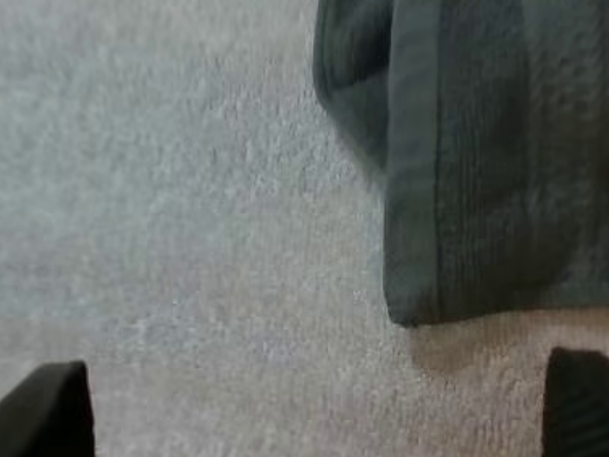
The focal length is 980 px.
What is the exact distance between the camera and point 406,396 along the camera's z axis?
33.3 cm

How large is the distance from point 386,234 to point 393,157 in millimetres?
27

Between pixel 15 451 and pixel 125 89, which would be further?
pixel 125 89

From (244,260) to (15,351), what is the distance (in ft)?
0.30

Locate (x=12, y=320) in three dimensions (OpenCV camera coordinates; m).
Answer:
(-0.110, 0.035, 0.369)

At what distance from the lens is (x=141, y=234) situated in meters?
0.37

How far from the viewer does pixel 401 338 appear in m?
0.34

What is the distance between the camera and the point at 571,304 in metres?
0.33

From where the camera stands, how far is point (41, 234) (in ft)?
1.25

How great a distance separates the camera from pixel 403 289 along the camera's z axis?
335mm

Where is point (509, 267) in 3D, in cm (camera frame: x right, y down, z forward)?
(6.9, 1.3, 33.5)

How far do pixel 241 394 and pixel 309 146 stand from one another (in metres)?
0.10

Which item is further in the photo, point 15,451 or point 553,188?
point 553,188

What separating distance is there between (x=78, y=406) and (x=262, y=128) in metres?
0.28

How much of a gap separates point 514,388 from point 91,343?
0.15 metres

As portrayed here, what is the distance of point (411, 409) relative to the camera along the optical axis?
0.33 metres

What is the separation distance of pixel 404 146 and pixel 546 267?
63 mm

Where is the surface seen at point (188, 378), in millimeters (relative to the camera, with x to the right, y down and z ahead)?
(-41, 53, 348)

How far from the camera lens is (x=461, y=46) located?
0.35 meters

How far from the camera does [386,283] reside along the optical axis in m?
0.34
